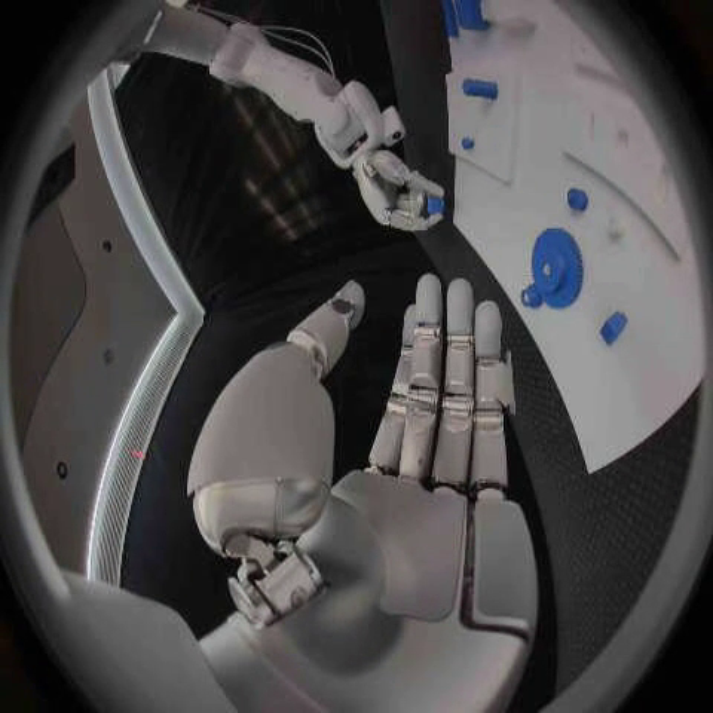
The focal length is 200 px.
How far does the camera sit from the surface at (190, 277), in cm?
141 cm.

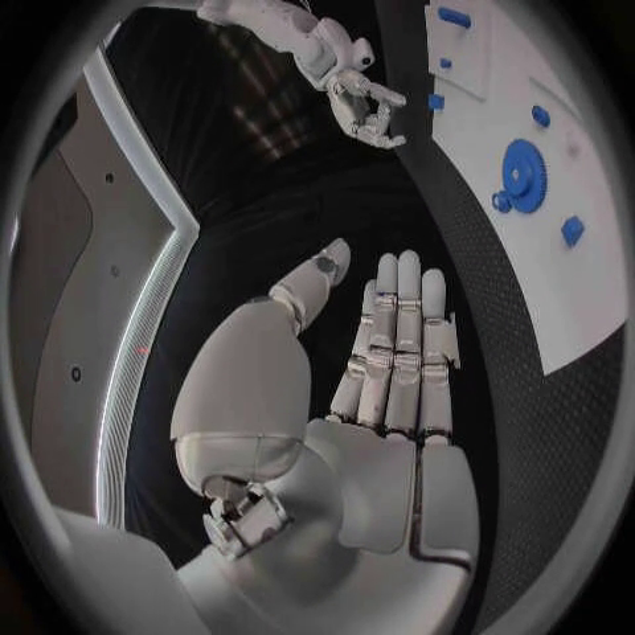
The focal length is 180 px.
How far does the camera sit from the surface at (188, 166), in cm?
115 cm.

